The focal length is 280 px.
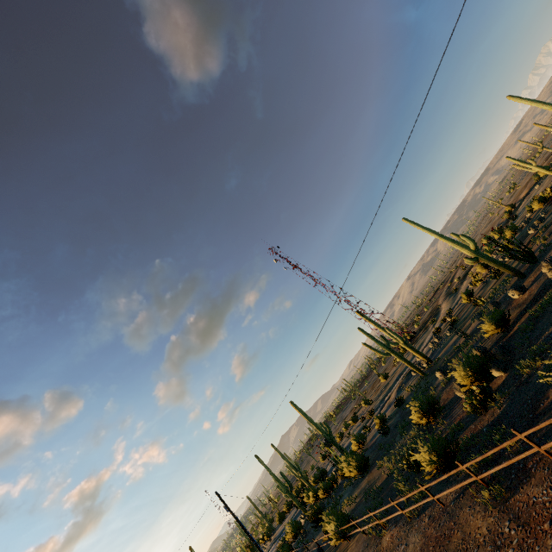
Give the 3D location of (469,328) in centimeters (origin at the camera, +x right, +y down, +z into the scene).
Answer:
(1880, 507, 2680)

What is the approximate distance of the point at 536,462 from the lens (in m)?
7.68

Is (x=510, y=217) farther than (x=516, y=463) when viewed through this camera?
Yes

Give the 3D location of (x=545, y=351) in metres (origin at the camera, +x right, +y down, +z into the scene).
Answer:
(11.28, 3.16, 11.55)

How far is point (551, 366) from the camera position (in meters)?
10.1

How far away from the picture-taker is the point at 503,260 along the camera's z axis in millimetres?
36188

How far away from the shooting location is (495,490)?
8.30 metres

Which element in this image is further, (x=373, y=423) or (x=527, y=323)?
(x=373, y=423)

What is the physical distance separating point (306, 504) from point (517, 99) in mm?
52323

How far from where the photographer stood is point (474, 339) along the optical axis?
71.8 feet

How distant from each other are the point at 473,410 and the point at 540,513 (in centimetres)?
706

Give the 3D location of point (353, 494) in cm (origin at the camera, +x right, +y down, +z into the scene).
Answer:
(646, 1831, 2311)

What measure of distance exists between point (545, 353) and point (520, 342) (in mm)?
3762

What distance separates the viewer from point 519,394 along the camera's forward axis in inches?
436

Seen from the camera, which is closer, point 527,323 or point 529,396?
point 529,396

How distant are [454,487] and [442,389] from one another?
13530 millimetres

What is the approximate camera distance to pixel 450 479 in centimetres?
1133

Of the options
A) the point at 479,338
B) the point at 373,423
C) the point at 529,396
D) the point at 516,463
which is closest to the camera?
the point at 516,463

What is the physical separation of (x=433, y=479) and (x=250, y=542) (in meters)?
74.6

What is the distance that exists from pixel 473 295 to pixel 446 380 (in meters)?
20.1

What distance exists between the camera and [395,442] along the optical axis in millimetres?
22734

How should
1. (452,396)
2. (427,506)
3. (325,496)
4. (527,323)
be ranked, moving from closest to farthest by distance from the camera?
(427,506)
(527,323)
(452,396)
(325,496)

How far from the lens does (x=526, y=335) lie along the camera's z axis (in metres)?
14.7
